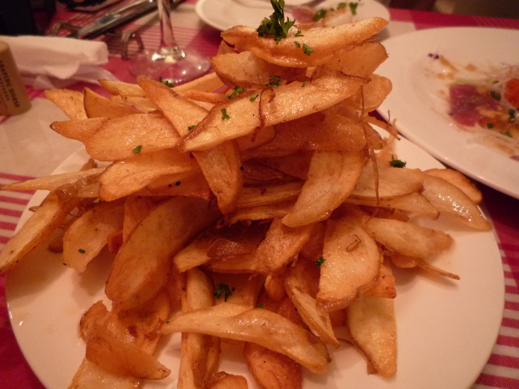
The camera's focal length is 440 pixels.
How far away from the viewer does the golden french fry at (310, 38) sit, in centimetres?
19.5

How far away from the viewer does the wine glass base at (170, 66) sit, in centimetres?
44.7

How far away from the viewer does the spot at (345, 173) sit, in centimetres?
19.0

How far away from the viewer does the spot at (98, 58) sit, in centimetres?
41.7

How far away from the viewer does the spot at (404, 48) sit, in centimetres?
45.3

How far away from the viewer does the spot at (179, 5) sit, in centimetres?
59.7

